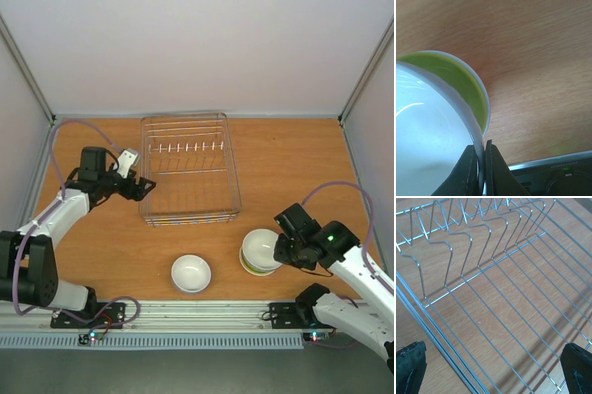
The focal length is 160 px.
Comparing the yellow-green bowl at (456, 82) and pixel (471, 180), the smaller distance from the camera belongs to pixel (471, 180).
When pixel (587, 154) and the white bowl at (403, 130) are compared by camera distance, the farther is pixel (587, 154).
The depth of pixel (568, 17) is 18.5 cm.
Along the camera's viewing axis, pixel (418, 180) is 12.6 cm out.
